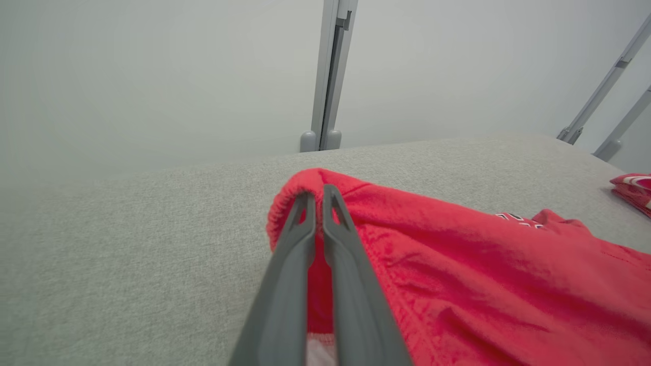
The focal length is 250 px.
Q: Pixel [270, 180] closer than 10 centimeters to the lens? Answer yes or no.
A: No
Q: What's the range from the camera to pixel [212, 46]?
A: Roughly 44.7 centimeters
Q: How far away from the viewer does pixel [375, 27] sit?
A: Roughly 52.2 centimeters
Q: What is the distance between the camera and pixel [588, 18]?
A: Roughly 67.9 centimeters
